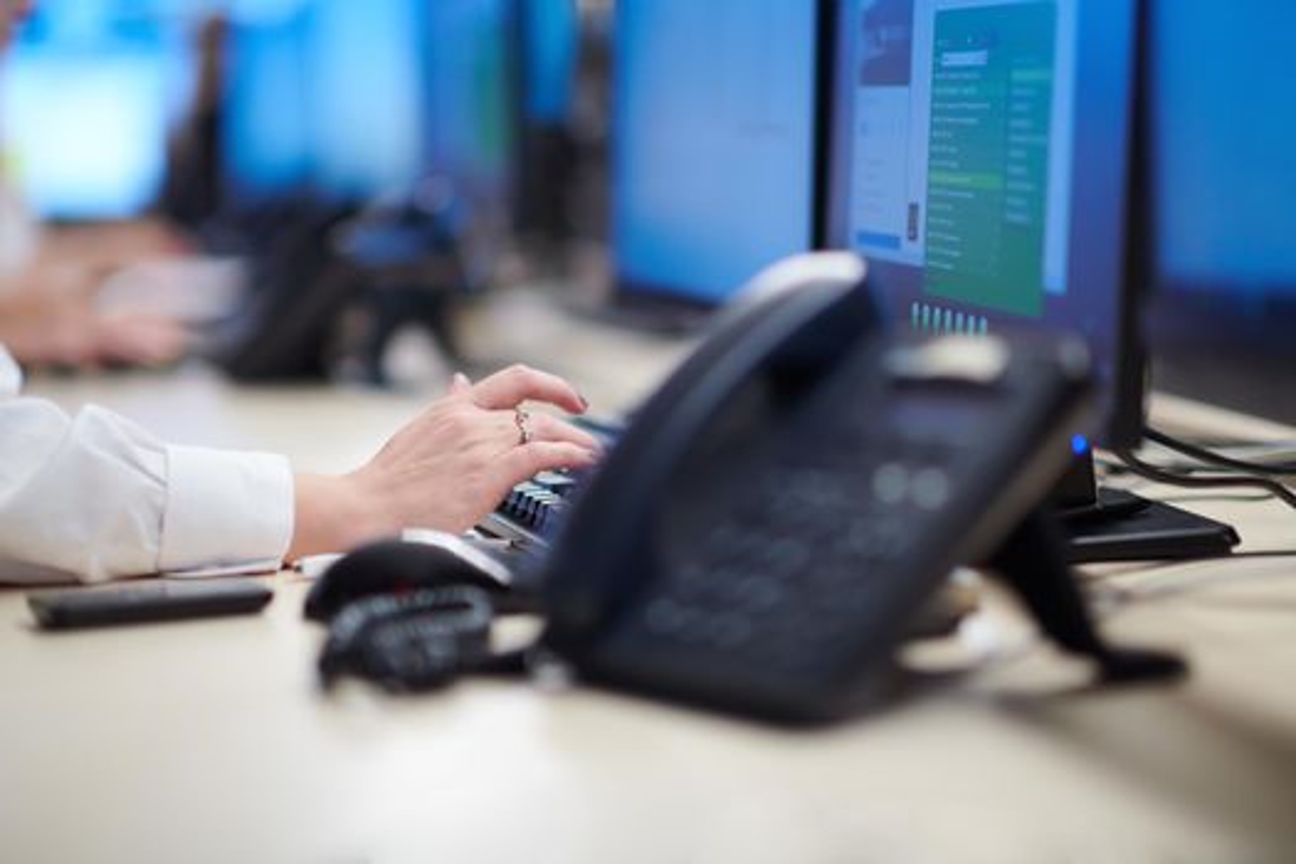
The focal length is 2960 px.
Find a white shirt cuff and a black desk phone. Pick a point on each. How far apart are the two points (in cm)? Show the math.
White shirt cuff: pixel (225, 512), depth ≈ 155.2 cm
Black desk phone: pixel (803, 512), depth ≈ 124.5 cm
Difference in the image plane ≈ 28.7 cm
Depth difference = 155.2 - 124.5 = 30.7 cm
Distance = √(difference in the image plane² + depth difference²) = √(28.7² + 30.7²) = 42.0 cm
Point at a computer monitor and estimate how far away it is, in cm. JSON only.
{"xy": [267, 109], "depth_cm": 447.1}
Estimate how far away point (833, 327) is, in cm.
127.6
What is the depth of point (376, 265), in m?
2.63
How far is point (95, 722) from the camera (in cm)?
129.2
